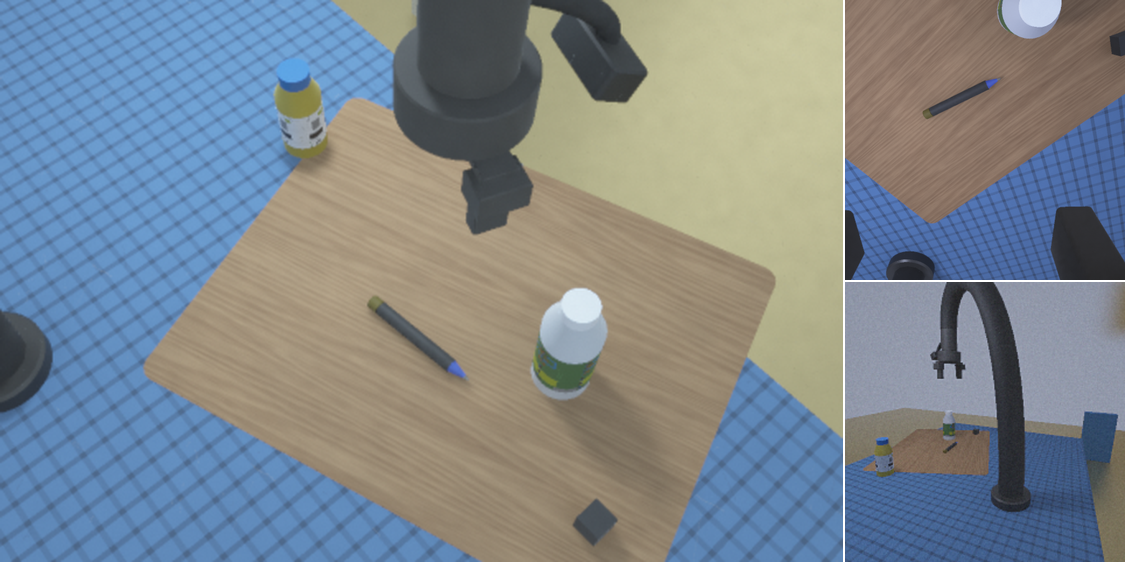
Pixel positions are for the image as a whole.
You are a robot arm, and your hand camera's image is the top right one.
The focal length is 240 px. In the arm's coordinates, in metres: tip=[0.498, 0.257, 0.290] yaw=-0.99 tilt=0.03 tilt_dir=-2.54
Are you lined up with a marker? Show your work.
Marker: pixel (959, 98)
Spot straight below the gripper: (973, 79)
Offset right in the image ~ -0.019 m
Offset up in the image ~ -0.022 m
Image right, in the arm's axes = (cos(yaw), sin(yaw)) = (cos(-0.99), sin(-0.99)) = (0.549, -0.836)
Image up, in the arm's axes = (-sin(yaw), cos(yaw)) = (0.836, 0.549)
Move = offset right * image right + offset up * image up = -0.019 * (0.549, -0.836) + (-0.022) * (0.836, 0.549) = (-0.029, 0.004) m
Goal = tip + move = (0.498, 0.257) + (-0.029, 0.004) = (0.469, 0.261) m
Length of the move = sqrt((-0.029)**2 + 0.004**2) = 0.029 m
Lined up (within 0.02 m)? 0.029 >= 0.02, so no
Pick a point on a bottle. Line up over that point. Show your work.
Bottle: pixel (1030, 9)
Spot straight below the gripper: (973, 79)
Offset right in the image ~ 0.048 m
Offset up in the image ~ 0.079 m
Image right, in the arm's axes = (cos(yaw), sin(yaw)) = (cos(-0.99), sin(-0.99)) = (0.549, -0.836)
Image up, in the arm's axes = (-sin(yaw), cos(yaw)) = (0.836, 0.549)
Move = offset right * image right + offset up * image up = 0.048 * (0.549, -0.836) + 0.079 * (0.836, 0.549) = (0.092, 0.003) m
Goal = tip + move = (0.498, 0.257) + (0.092, 0.003) = (0.590, 0.260) m
Length of the move = sqrt(0.092**2 + 0.003**2) = 0.092 m
Lined up before the move (within 0.02 m)? 0.092 >= 0.02, so no
